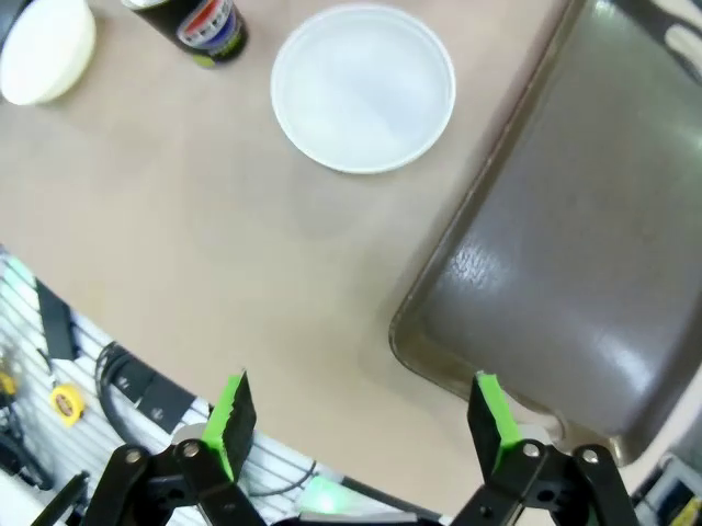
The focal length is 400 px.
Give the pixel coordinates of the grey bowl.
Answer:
(364, 88)

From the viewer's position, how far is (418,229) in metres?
0.283

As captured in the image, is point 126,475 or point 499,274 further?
point 499,274

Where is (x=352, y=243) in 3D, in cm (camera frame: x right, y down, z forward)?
(0.1, -2.0, 28.7)

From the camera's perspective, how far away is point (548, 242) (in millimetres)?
276

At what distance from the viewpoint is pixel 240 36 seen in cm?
24.8

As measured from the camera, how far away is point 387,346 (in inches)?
11.68

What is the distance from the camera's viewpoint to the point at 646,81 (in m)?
0.249

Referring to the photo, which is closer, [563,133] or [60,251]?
[563,133]

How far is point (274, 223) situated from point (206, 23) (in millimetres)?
150

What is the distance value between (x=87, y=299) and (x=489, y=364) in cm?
35.2

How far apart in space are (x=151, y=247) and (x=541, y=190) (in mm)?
308

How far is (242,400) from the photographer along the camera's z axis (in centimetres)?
12.6

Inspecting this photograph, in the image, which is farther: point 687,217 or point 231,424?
point 687,217

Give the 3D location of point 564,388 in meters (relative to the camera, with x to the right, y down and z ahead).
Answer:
(0.179, 0.099, 0.292)

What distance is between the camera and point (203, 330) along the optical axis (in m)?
0.302

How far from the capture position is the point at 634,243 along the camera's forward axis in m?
0.272

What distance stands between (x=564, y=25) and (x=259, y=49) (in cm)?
24.8
